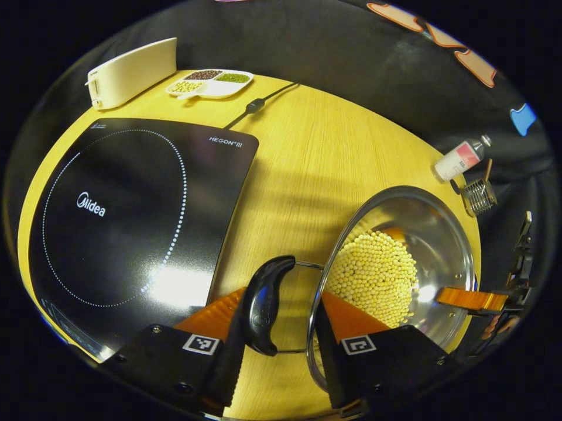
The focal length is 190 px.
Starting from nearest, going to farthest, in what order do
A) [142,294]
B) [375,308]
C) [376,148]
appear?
[142,294], [375,308], [376,148]

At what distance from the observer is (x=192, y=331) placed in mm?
72

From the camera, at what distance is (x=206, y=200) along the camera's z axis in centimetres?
13.5

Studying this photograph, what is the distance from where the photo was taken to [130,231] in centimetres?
10.7

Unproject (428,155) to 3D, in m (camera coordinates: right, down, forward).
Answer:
(0.374, -0.161, 0.346)

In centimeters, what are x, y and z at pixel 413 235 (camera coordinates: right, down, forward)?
(16.9, 3.6, 19.4)

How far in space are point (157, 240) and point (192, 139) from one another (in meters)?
0.111

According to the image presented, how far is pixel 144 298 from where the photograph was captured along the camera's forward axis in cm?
9.3

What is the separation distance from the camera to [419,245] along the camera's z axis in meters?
0.194

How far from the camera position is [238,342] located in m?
0.075

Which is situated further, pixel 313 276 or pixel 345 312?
pixel 313 276

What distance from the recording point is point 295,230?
0.621 ft

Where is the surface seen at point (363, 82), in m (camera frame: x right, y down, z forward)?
(0.181, -0.322, 0.286)

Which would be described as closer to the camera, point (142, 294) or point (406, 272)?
point (142, 294)

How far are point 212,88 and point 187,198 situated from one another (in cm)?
27.2

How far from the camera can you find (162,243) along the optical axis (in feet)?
0.371

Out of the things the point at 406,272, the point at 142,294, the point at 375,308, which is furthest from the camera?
the point at 406,272

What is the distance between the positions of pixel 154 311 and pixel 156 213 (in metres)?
0.085

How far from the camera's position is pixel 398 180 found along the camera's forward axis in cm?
26.8

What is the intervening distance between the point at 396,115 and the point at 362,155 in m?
0.240

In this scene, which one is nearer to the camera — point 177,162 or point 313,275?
point 177,162

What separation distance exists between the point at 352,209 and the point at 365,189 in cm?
4.7

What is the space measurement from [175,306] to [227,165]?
13.4cm
